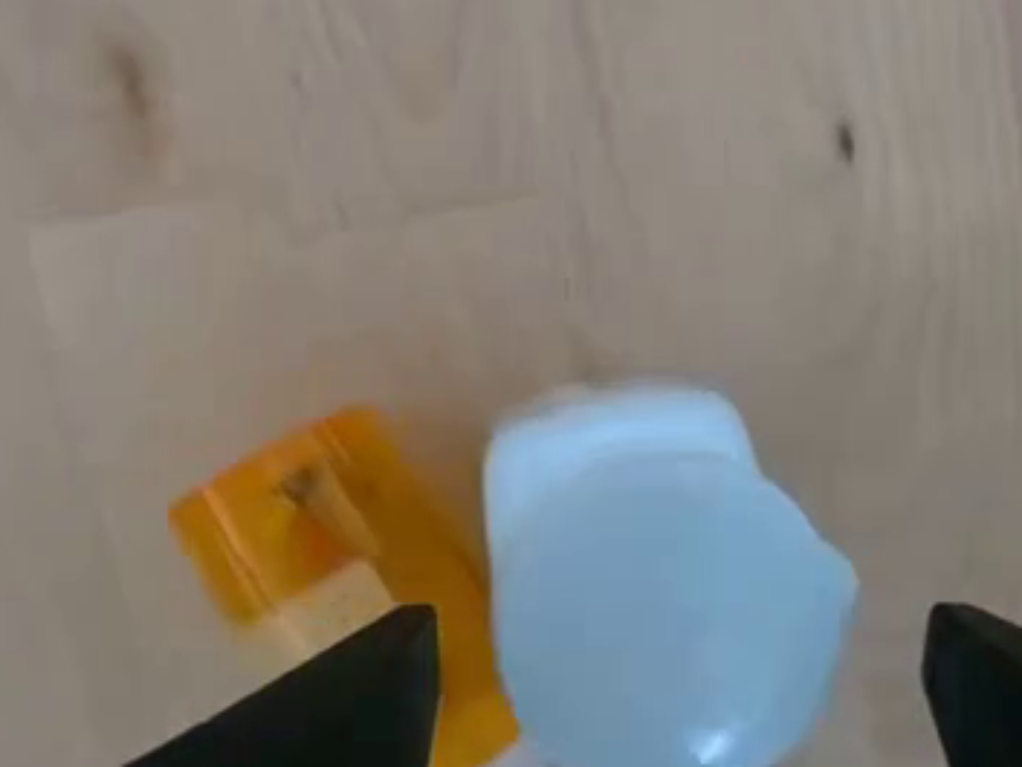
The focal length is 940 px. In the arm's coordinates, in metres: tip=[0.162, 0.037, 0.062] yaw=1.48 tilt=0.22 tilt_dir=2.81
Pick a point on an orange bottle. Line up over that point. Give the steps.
Orange bottle: pixel (319, 562)
Going straight down, the gripper lands at: (681, 639)
Gap right in the image ≈ -0.051 m
Gap up in the image ≈ 0.000 m
Image right, in the arm's axes = (cos(yaw), sin(yaw)) = (cos(1.48), sin(1.48)) = (0.091, 0.996)
Image up, in the arm's axes = (-sin(yaw), cos(yaw)) = (-0.996, 0.091)
Move = gap right * image right + gap up * image up = -0.051 * (0.091, 0.996) + 0.000 * (-0.996, 0.091) = (-0.005, -0.051) m
New position = tip + move = (0.162, 0.037) + (-0.005, -0.051) = (0.157, -0.014) m
Distance to move = sqrt((-0.005)^2 + (-0.051)^2) = 0.051 m
Already lined up (within 0.02 m)? 0.051 >= 0.02, so no
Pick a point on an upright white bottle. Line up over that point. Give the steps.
Upright white bottle: pixel (658, 620)
Going straight down, the gripper lands at: (681, 639)
Gap right in the image ≈ -0.003 m
Gap up in the image ≈ 0.004 m
Image right, in the arm's axes = (cos(yaw), sin(yaw)) = (cos(1.48), sin(1.48)) = (0.091, 0.996)
Image up, in the arm's axes = (-sin(yaw), cos(yaw)) = (-0.996, 0.091)
Move = gap right * image right + gap up * image up = -0.003 * (0.091, 0.996) + 0.004 * (-0.996, 0.091) = (-0.004, -0.003) m
New position = tip + move = (0.162, 0.037) + (-0.004, -0.003) = (0.158, 0.034) m
Distance to move = sqrt((-0.004)^2 + (-0.003)^2) = 0.005 m
Already lined up (within 0.02 m)? 0.005 < 0.02, so yes
